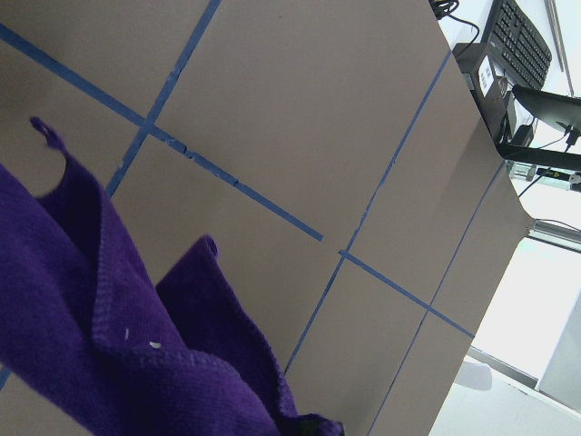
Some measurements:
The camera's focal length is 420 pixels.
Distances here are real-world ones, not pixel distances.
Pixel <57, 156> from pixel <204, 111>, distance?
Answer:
150 mm.
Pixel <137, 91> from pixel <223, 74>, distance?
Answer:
97 mm.
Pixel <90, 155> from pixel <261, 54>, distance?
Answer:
217 mm.
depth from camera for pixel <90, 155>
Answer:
381 mm.
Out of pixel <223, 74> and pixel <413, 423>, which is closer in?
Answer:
Pixel <223, 74>.
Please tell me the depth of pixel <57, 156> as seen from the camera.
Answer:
363 mm.
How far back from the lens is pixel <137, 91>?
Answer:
393 mm.
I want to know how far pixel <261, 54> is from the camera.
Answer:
473 mm.
